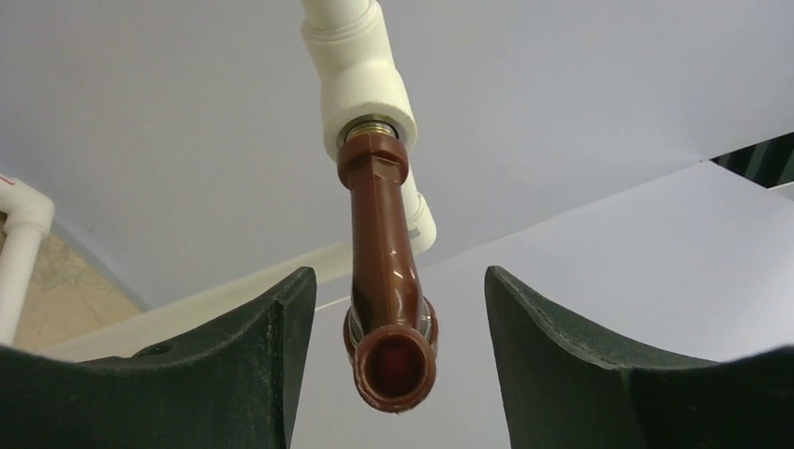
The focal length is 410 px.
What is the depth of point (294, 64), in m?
0.444
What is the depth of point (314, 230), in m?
0.588
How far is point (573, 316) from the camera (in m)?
0.097
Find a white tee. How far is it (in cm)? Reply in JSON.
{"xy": [365, 85], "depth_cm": 15.1}
